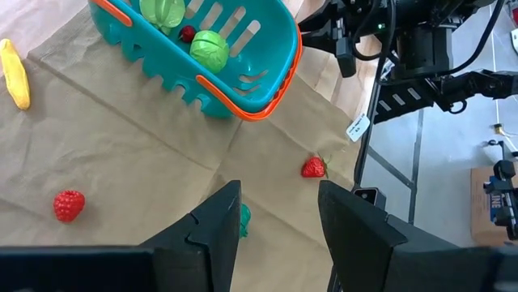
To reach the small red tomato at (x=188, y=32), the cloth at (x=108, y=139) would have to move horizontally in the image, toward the right.
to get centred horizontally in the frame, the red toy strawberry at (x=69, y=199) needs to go right.
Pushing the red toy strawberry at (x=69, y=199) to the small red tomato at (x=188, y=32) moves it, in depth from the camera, farther
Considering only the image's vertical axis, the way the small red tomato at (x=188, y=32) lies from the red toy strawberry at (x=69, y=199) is up.
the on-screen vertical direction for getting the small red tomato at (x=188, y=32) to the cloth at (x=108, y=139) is down
